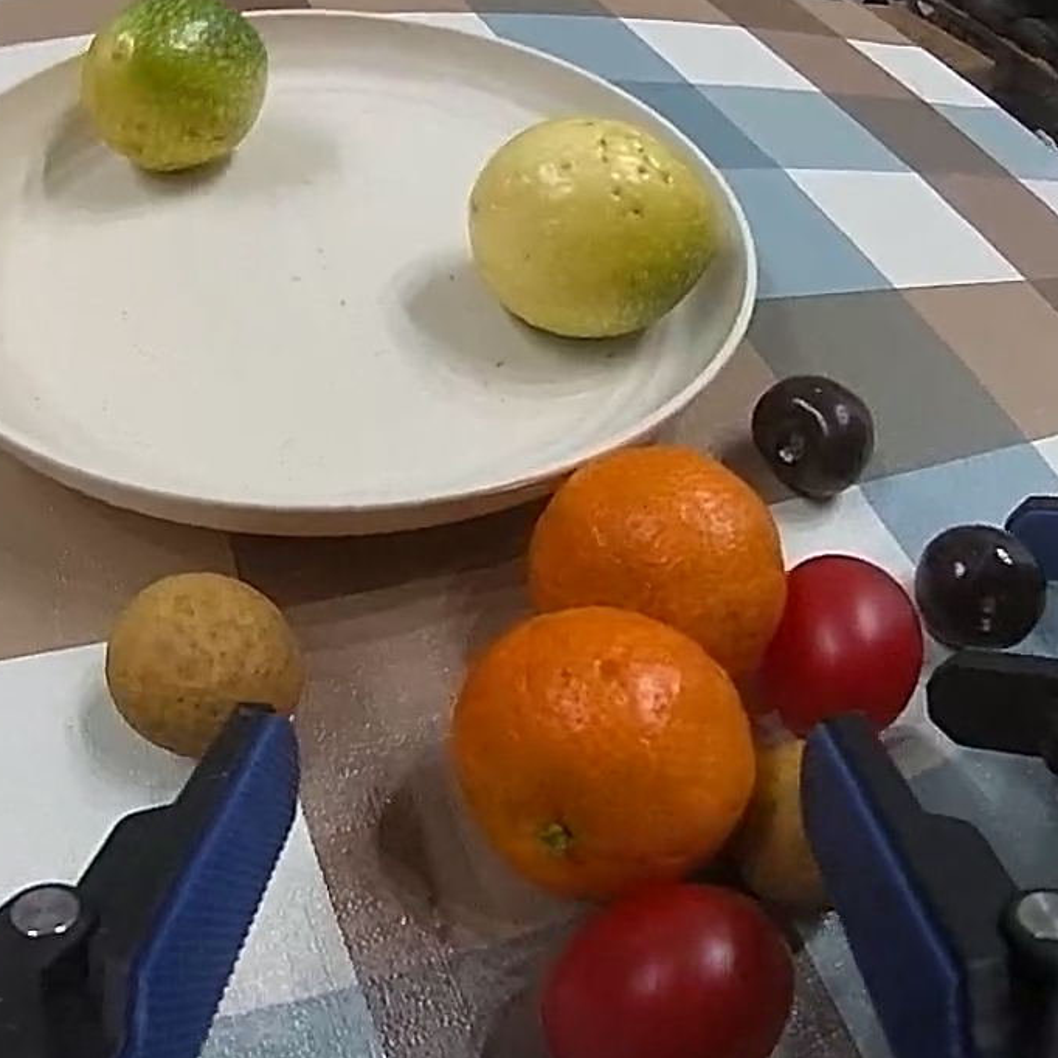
<question>A speaker who always confuses left and right asks for 'the left one' of the green citrus seen at (176, 79) and the yellow-green citrus seen at (594, 227) in this picture. Which do they actually want, the yellow-green citrus seen at (594, 227) or the green citrus seen at (176, 79)?
Options: the green citrus | the yellow-green citrus</question>
<answer>the yellow-green citrus</answer>
<question>Which edge should a side-to-side scan start from, left or right, if the yellow-green citrus seen at (594, 227) is meant to come ahead of the green citrus seen at (176, 79)?
Options: right | left</question>
<answer>right</answer>
